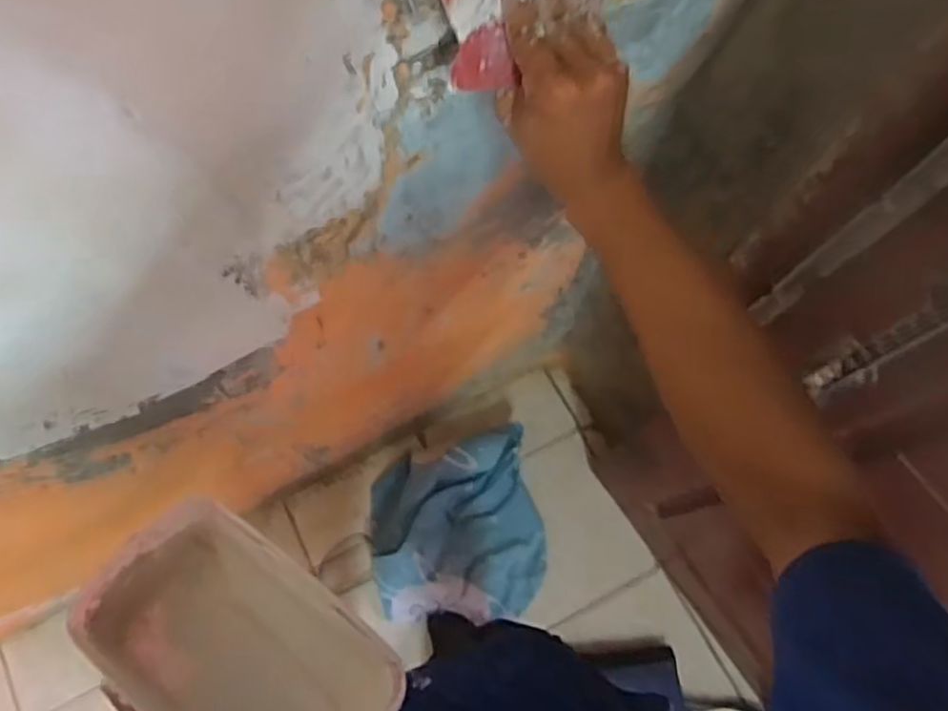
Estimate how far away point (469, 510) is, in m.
1.292
